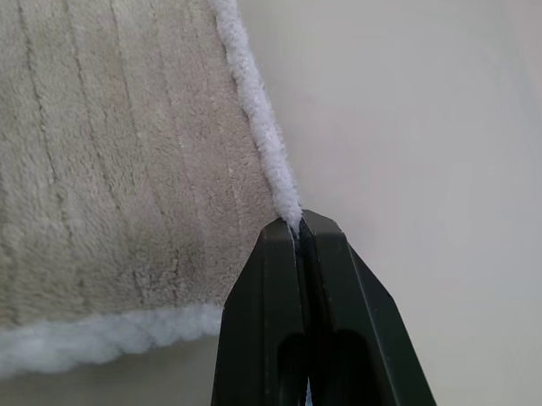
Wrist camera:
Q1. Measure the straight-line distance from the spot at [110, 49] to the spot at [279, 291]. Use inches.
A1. It's about 3.2 inches.

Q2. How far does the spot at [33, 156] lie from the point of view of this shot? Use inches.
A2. Estimated at 3.2 inches.

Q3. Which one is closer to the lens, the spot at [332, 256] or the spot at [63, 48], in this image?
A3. The spot at [332, 256], I think.

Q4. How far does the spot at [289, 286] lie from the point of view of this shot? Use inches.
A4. The depth is 2.6 inches.

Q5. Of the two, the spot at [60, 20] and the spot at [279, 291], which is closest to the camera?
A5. It looks like the spot at [279, 291] is nearer.

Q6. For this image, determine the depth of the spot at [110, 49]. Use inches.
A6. The depth is 3.8 inches.

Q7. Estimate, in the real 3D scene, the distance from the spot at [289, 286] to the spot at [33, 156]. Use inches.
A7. 2.6 inches

